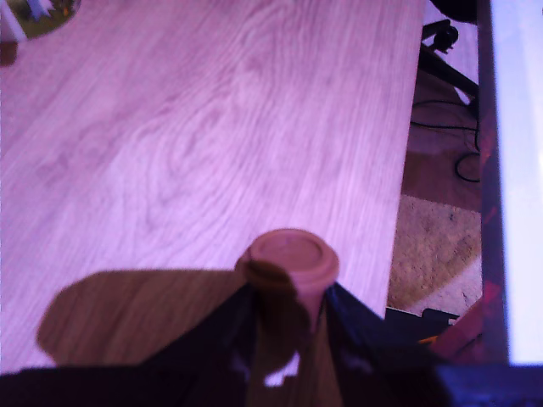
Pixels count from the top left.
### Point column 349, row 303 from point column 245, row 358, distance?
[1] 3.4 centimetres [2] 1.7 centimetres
[1]

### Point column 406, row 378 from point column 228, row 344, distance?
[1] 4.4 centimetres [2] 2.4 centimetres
[1]

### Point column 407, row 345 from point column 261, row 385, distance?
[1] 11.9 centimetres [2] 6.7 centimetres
[2]

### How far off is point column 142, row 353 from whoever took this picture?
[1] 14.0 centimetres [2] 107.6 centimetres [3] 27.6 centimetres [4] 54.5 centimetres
[1]

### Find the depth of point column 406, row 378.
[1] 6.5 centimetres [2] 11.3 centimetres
[1]

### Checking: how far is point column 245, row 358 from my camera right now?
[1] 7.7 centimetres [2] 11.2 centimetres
[2]

